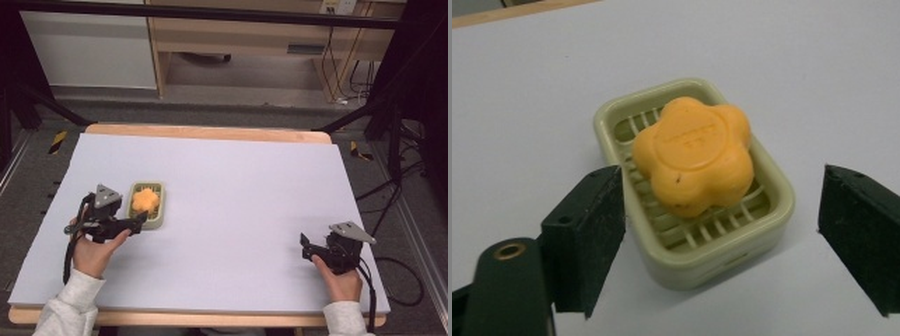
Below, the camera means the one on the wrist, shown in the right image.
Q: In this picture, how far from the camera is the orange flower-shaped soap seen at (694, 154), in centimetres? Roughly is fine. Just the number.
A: 15
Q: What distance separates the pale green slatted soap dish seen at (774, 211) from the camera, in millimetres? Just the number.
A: 155
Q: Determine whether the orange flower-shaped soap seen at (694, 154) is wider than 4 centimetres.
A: yes
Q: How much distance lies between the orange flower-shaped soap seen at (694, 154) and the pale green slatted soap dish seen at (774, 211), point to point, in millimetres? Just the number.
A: 51
